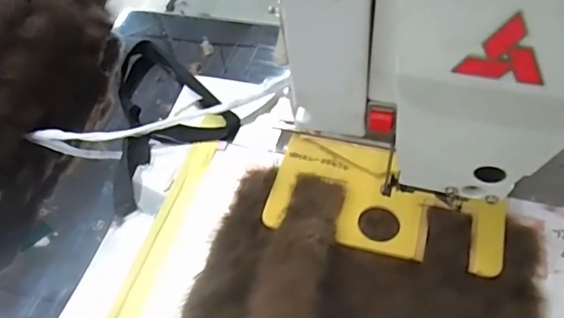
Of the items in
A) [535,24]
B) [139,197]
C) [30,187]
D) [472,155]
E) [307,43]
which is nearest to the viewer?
[535,24]

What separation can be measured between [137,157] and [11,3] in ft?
0.602

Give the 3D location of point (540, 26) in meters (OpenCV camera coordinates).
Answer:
(0.105, -0.054, 0.199)

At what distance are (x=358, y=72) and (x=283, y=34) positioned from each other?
44mm

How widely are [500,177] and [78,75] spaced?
0.444 m

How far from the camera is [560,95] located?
0.218 meters

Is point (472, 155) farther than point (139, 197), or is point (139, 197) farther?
point (139, 197)

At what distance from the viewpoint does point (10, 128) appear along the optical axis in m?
0.461

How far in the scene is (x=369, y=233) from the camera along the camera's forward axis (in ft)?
1.241

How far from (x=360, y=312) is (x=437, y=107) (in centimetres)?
16.1

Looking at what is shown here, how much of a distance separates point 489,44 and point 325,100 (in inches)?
3.79

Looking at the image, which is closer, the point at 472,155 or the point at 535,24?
the point at 535,24

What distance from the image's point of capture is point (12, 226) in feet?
1.617

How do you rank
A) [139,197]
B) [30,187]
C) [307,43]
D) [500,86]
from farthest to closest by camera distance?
[30,187]
[139,197]
[307,43]
[500,86]

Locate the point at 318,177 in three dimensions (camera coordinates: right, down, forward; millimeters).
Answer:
(30, 16, 404)

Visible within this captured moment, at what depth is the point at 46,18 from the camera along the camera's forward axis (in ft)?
1.609

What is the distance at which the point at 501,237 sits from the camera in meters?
0.366

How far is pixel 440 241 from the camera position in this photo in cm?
37.0

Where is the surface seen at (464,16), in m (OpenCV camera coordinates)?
(0.076, -0.060, 0.204)

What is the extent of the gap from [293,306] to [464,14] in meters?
0.195

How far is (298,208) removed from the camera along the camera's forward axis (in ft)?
1.265

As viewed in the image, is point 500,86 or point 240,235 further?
point 240,235

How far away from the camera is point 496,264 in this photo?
35.4 cm
